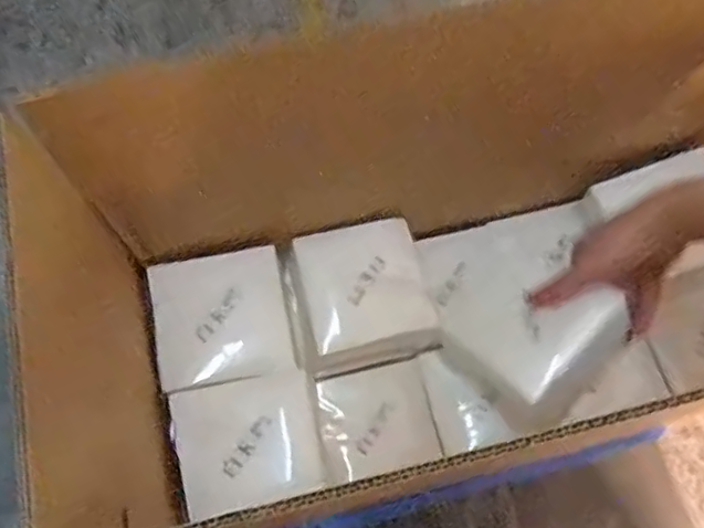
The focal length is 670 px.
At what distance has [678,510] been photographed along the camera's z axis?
0.981m

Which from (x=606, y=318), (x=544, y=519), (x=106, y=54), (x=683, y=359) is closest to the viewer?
(x=606, y=318)

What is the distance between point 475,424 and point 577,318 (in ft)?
0.818

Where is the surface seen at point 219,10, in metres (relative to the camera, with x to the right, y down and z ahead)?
(-0.250, -0.478, 1.264)

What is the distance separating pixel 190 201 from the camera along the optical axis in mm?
677

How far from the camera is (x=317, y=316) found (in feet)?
2.007

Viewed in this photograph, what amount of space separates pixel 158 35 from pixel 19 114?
74.6 cm

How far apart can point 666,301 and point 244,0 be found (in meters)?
0.949

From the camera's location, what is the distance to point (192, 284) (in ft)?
1.976

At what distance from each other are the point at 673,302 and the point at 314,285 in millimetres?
377

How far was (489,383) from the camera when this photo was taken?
2.079ft

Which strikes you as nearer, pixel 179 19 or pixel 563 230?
pixel 563 230

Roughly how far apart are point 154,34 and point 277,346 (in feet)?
2.944

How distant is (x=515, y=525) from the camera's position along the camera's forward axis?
96.5 cm

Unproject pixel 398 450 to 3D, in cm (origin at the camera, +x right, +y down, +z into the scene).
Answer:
(4.5, 18.1, 65.3)

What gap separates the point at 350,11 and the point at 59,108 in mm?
832

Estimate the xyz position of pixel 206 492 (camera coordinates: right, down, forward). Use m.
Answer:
(-0.119, 0.186, 0.547)

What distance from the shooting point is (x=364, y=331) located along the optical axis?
0.617 metres

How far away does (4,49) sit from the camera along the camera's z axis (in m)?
1.215

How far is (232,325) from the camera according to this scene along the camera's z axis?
590mm

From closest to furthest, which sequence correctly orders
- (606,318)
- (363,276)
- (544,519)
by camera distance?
1. (606,318)
2. (363,276)
3. (544,519)

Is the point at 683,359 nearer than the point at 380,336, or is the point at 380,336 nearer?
the point at 380,336
